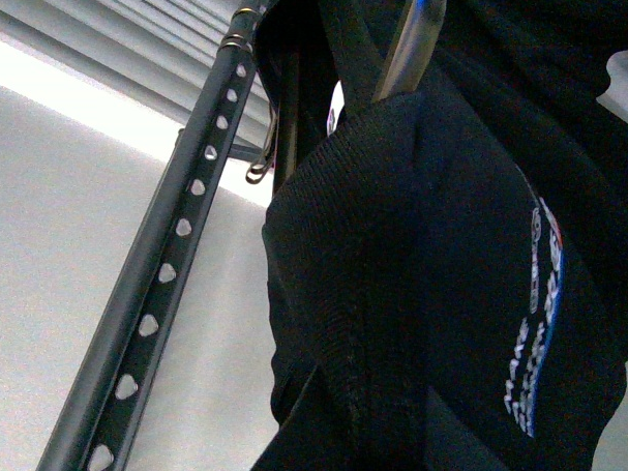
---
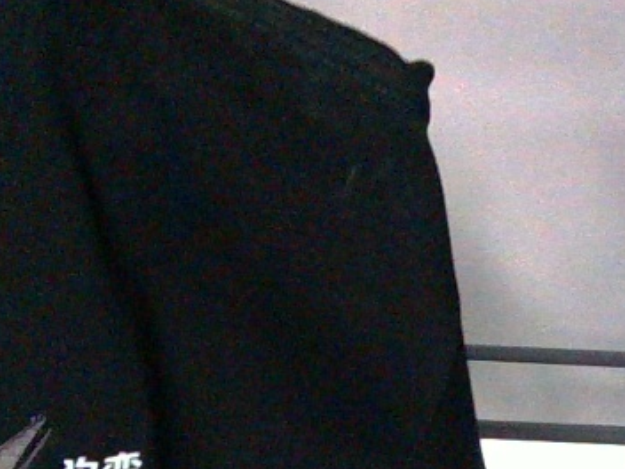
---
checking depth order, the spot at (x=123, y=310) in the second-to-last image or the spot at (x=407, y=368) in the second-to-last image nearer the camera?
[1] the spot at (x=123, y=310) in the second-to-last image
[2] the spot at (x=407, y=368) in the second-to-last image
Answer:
[2]
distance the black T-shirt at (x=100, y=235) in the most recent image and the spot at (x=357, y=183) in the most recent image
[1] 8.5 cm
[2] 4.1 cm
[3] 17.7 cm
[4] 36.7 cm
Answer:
[1]
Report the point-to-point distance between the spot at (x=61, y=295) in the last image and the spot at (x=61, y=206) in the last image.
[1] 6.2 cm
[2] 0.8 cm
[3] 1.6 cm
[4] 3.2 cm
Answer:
[4]
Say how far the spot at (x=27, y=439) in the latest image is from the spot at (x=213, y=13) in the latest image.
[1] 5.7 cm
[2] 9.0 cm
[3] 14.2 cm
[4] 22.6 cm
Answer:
[3]
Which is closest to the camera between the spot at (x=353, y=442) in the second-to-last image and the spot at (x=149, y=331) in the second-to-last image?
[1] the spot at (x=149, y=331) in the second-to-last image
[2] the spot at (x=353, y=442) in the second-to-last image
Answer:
[2]
